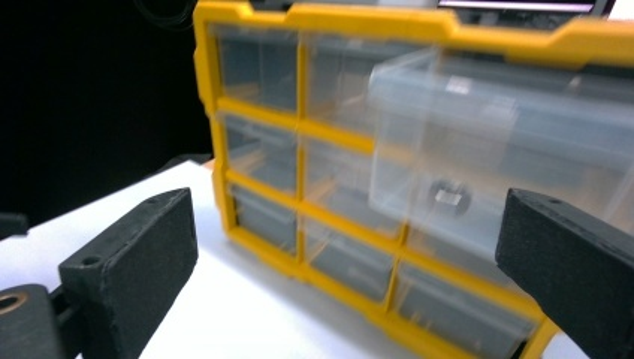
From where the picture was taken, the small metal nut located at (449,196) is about 6.5 inches away.
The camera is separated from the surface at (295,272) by 16.0 inches.
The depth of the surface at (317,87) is 11.6 inches.
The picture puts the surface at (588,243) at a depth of 2.6 inches.
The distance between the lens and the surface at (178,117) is 62.5 inches.
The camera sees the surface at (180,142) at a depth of 65.1 inches.
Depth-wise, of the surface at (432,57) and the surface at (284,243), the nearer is the surface at (432,57).
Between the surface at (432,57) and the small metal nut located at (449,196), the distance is 3.8 inches.
